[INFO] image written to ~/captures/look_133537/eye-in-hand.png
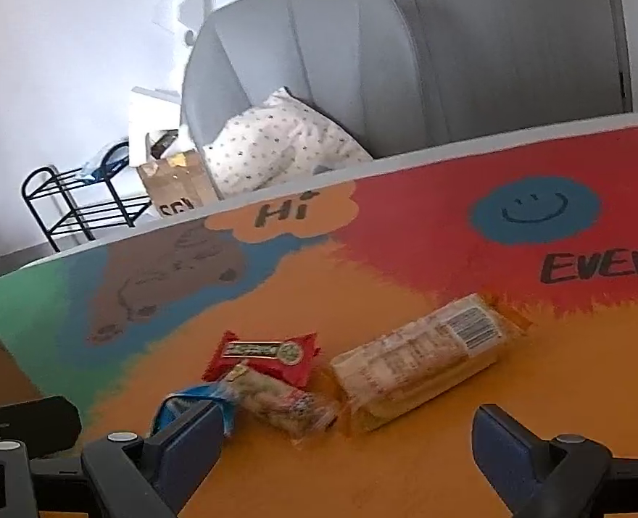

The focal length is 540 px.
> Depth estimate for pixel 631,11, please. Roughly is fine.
I'd say 146 centimeters.
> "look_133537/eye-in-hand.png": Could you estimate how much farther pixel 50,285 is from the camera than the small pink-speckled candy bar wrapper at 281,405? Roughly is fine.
That's about 29 centimeters.
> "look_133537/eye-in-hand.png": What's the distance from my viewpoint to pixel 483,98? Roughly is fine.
Approximately 188 centimeters.
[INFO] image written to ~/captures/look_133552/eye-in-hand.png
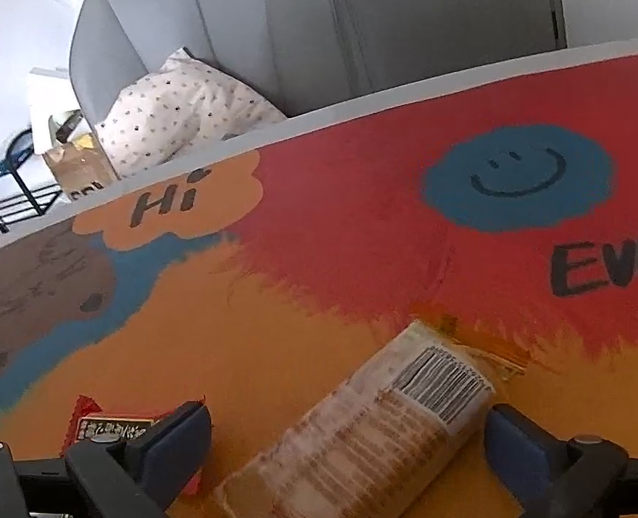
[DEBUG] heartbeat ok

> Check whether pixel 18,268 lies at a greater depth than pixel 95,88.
nope
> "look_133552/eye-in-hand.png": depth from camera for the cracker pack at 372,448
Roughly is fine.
Around 14 centimeters.
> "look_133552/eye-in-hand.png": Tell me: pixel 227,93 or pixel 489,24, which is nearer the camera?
Pixel 227,93 is nearer the lens.
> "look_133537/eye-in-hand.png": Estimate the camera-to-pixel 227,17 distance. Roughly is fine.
Looks like 103 centimeters.
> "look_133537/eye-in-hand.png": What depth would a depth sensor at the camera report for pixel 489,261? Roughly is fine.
34 centimeters from the camera.
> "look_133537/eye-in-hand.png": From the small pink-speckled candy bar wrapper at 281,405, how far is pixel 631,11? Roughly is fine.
Best guess: 183 centimeters.
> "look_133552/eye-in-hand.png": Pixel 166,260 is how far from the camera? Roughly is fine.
Approximately 30 centimeters.
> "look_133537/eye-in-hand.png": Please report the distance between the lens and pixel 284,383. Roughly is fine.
I'd say 28 centimeters.
